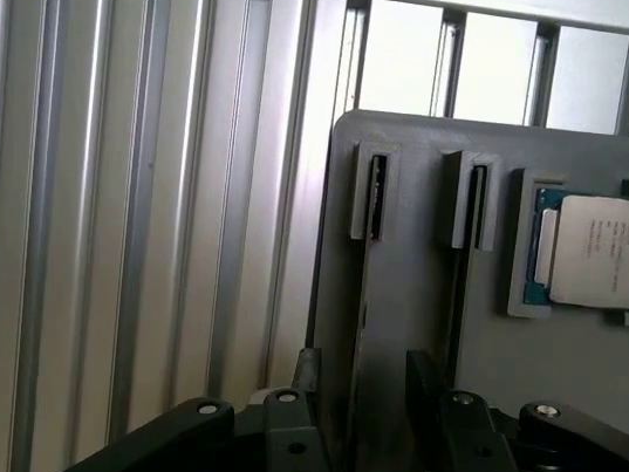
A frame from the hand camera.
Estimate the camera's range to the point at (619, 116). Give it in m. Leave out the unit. 0.192
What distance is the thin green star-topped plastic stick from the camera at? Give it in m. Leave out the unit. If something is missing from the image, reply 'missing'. missing
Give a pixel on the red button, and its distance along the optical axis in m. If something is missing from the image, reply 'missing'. missing
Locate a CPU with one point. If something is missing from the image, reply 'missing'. (599, 252)
